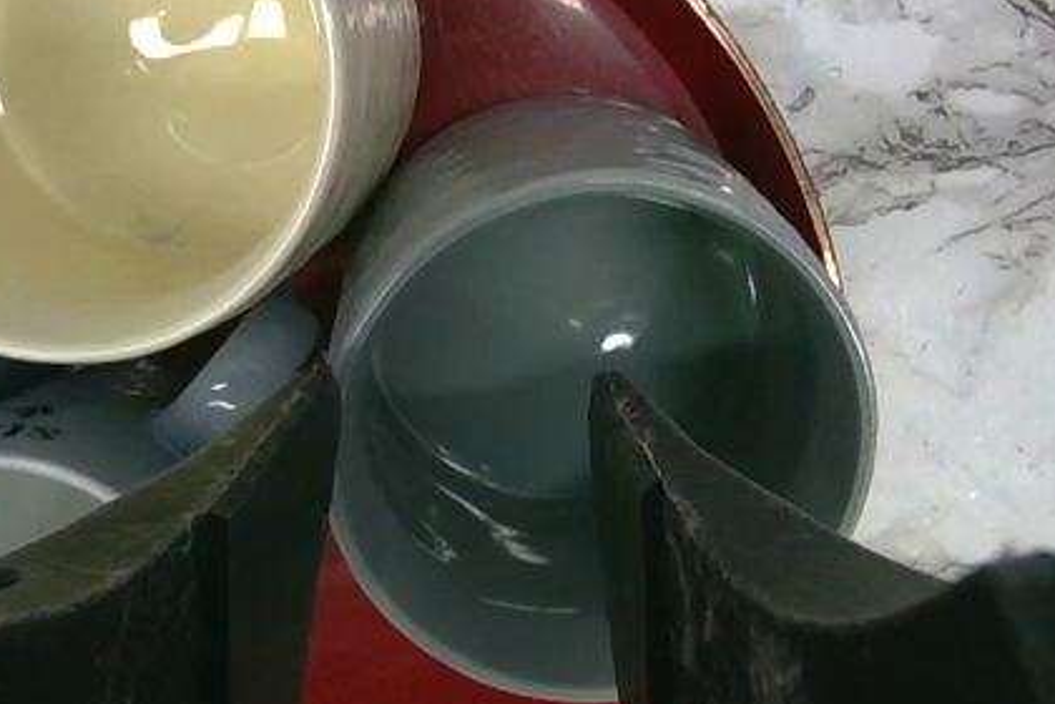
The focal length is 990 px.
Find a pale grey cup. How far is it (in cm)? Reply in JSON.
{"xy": [561, 240], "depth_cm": 21.8}
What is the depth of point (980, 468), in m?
0.256
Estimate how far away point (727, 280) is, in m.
0.212
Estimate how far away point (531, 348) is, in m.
0.225
